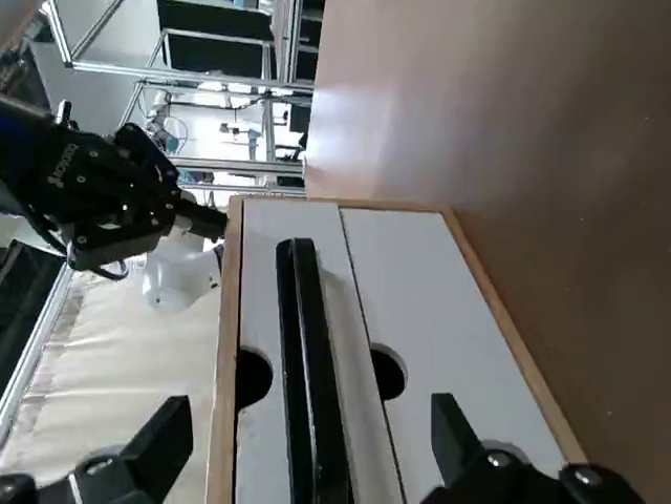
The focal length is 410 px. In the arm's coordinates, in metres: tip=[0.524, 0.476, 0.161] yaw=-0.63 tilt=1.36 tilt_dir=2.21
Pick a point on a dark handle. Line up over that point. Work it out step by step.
Dark handle: pixel (318, 450)
Spot straight below the gripper: (658, 380)
Offset right in the image: about -0.025 m
Offset up in the image: about -0.027 m
Image right, in the arm's axes = (cos(yaw), sin(yaw)) = (cos(-0.63), sin(-0.63)) = (0.808, -0.589)
Image up, in the arm's axes = (-sin(yaw), cos(yaw)) = (0.589, 0.808)
Move = offset right * image right + offset up * image up = -0.025 * (0.808, -0.589) + (-0.027) * (0.589, 0.808) = (-0.036, -0.007) m
Target = tip + move = (0.524, 0.476) + (-0.036, -0.007) = (0.488, 0.469) m
Length of the move = sqrt((-0.036)^2 + (-0.007)^2) = 0.037 m
Lined up already (within 0.02 m)? 0.037 >= 0.02, so no
